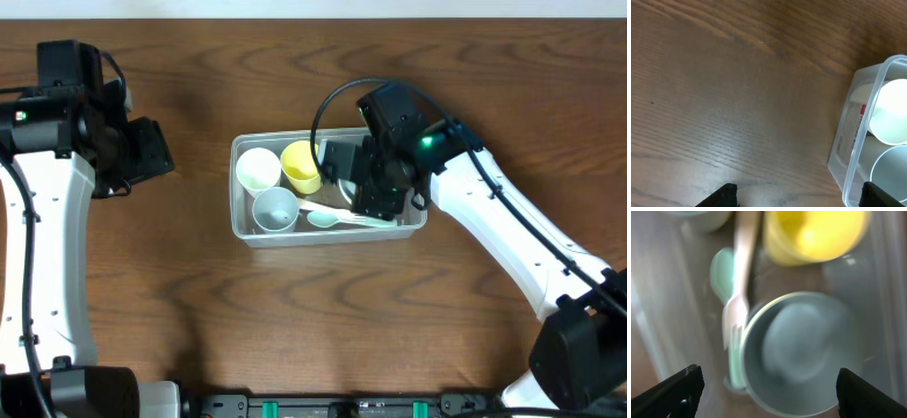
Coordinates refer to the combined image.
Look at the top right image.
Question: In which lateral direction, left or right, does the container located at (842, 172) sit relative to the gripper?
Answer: right

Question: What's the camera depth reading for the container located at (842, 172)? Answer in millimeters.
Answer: 266 millimeters

